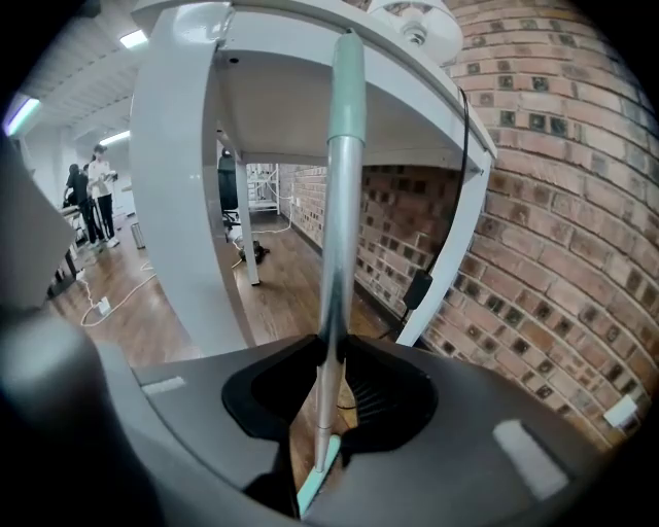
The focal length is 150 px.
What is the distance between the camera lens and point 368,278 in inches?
32.00

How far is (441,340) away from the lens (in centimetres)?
46.6

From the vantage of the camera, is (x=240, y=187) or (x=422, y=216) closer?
(x=422, y=216)

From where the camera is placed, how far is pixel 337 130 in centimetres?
6.9

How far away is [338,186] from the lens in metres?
0.075

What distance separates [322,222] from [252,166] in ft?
7.570

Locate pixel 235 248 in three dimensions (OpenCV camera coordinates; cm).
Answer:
(-92.4, -10.5, 136.5)

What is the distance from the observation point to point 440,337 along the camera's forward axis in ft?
1.539

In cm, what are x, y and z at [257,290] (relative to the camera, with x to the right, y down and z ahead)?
(-43.8, 18.9, 87.4)

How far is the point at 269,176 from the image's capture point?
2.457 meters

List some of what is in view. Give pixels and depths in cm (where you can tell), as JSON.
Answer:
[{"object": "handle", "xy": [333, 309], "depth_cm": 8.9}, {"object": "teal grip", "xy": [345, 92]}]

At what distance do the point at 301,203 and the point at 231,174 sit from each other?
32.08 inches

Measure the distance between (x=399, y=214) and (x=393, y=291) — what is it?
1.101ft

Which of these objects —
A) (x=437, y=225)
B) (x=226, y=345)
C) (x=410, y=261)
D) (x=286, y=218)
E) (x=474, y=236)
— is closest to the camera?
(x=226, y=345)

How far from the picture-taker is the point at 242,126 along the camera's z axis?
23.8 cm

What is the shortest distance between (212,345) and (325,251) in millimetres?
155

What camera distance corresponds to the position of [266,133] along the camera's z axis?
31.3 cm

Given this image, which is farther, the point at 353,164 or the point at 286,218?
the point at 286,218
